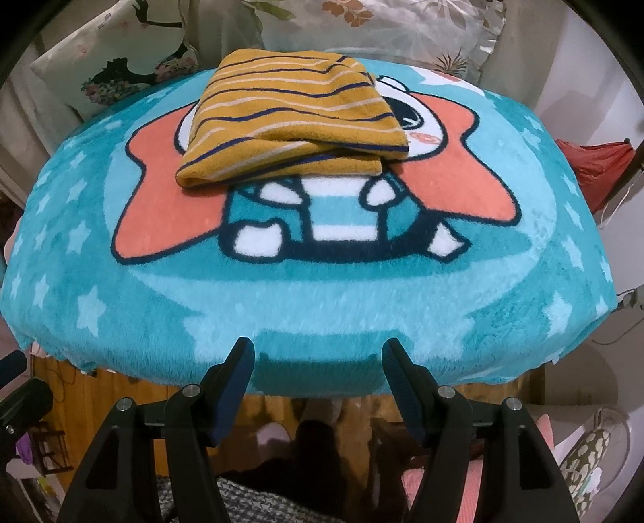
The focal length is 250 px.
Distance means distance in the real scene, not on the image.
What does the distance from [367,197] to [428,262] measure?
0.078 meters

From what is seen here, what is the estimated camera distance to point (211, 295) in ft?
0.571

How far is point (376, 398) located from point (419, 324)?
780 millimetres

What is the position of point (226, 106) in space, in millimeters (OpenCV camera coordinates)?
(-88, -162, 184)

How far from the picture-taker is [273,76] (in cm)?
20.2

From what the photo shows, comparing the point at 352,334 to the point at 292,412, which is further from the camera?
the point at 292,412

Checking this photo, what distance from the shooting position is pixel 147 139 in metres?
0.251

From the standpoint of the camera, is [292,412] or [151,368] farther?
[292,412]

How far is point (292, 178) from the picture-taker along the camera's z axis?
0.213 meters

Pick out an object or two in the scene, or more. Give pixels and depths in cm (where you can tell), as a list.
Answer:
- red cloth (595, 165)
- folded garment (293, 117): 18.5 cm
- blanket (281, 305): 17.3 cm

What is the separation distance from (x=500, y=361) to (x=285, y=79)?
0.358m

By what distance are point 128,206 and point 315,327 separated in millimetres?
240

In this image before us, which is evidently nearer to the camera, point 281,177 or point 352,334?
point 352,334

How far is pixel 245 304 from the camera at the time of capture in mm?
172

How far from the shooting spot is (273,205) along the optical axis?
0.202 m

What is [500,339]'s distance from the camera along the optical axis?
0.167m

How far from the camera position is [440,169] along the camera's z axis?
0.232 m

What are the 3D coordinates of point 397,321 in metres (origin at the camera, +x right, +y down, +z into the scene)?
(0.057, 0.033, 0.170)
